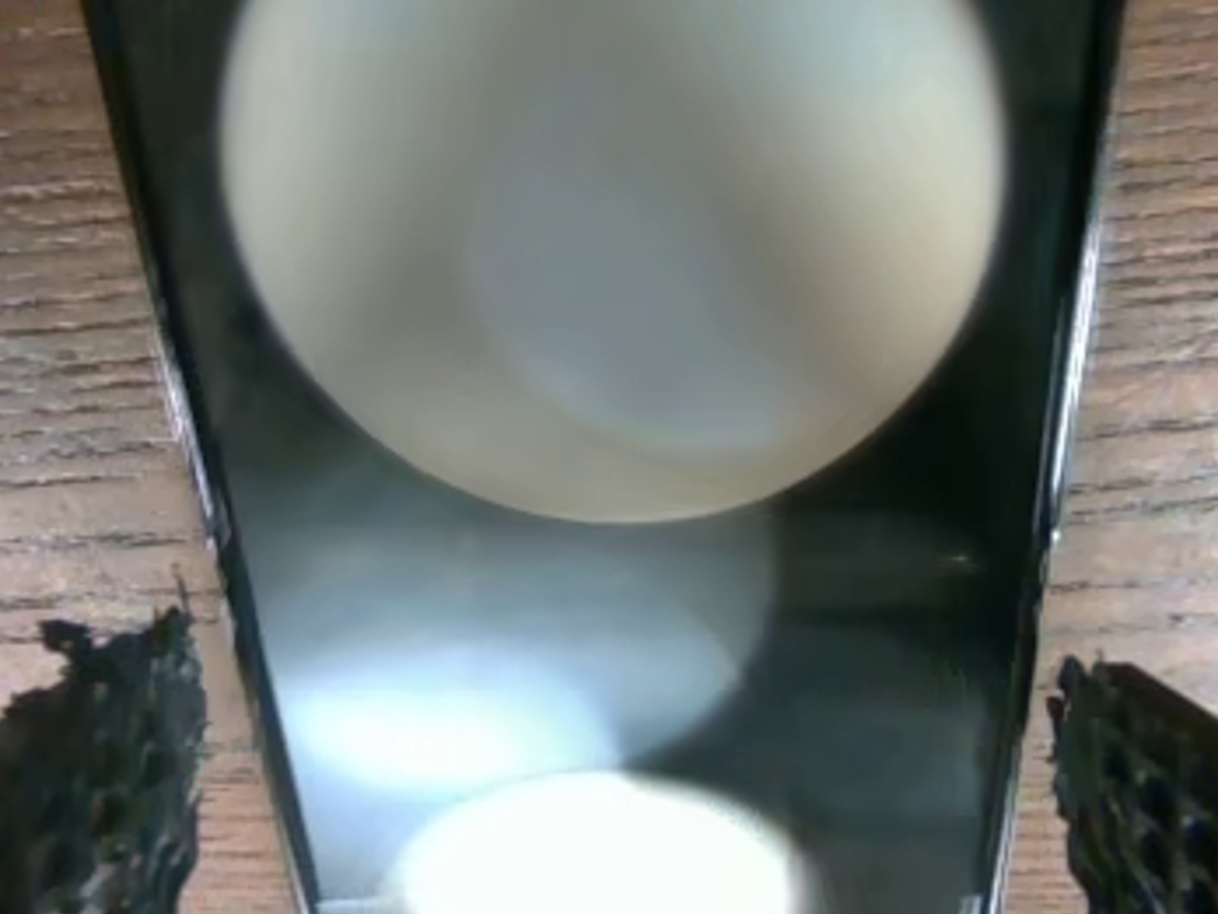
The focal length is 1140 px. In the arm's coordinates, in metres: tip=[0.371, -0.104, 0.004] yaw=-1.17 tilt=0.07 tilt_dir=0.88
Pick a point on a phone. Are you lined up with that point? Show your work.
Phone: pixel (726, 684)
Where the gripper would land: (647, 635)
Offset right in the picture ≈ 0.008 m
Offset up in the picture ≈ -0.005 m
Picture right, in the arm's axes = (cos(yaw), sin(yaw)) = (cos(-1.17), sin(-1.17)) = (0.390, -0.921)
Picture up, in the arm's axes = (-sin(yaw), cos(yaw)) = (0.921, 0.390)
Move = offset right · picture right + offset up · picture up = 0.008 · (0.390, -0.921) + (-0.005) · (0.921, 0.390) = (-0.001, -0.009) m
New position = tip + move = (0.371, -0.104) + (-0.001, -0.009) = (0.370, -0.113) m
Distance to move = √((-0.001)² + (-0.009)²) = 0.009 m
Lined up (within 0.02 m)? 0.009 < 0.02, so yes
